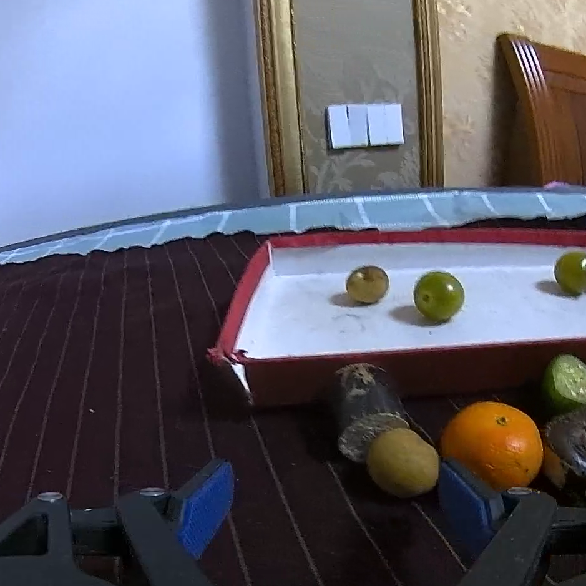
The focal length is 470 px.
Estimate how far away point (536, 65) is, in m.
0.954
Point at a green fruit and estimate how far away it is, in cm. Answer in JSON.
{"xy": [440, 296], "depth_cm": 29.8}
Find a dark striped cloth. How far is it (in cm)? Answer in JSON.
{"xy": [68, 375], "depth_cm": 28.1}
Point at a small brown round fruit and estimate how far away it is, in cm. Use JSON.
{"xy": [402, 462], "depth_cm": 17.8}
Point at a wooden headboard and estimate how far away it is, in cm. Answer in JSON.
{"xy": [558, 118], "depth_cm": 101.0}
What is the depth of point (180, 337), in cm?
31.6
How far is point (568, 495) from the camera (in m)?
0.174
